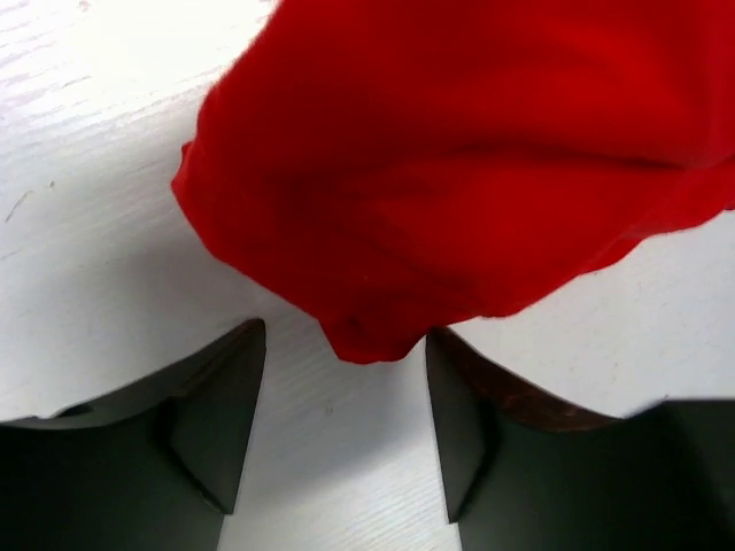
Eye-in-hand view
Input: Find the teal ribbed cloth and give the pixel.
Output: I can't tell, because I don't see any teal ribbed cloth.
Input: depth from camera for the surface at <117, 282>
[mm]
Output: 132 mm
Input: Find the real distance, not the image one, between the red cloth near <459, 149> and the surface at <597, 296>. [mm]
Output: 153 mm
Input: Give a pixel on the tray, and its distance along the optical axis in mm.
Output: I can't spot any tray.
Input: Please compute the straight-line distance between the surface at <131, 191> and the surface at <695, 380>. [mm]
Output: 284 mm
